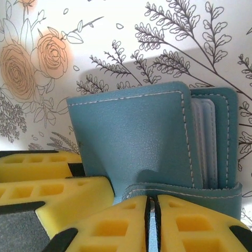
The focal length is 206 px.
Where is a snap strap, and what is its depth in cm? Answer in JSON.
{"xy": [190, 191], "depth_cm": 8.6}
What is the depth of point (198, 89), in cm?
8.6
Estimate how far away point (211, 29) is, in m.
0.080
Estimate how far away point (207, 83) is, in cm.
8.7
